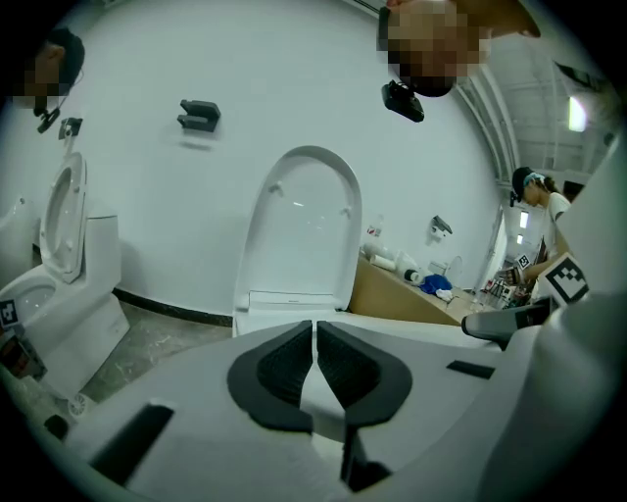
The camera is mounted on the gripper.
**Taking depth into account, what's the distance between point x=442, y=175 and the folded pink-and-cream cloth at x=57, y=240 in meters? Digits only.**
folded pink-and-cream cloth not found

